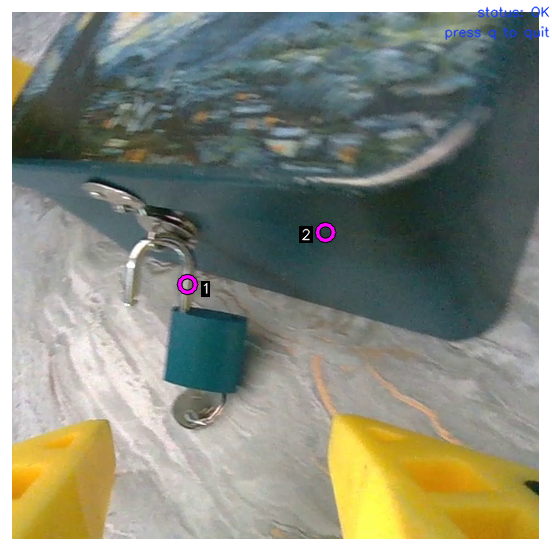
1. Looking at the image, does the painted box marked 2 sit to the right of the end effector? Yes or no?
yes
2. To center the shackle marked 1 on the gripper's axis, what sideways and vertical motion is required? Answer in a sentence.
You'd go 1.0 cm left and 1.3 cm up.
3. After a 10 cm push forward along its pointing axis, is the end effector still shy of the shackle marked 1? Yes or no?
no
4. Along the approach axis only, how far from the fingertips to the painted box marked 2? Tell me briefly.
Roughly 0.8 cm.
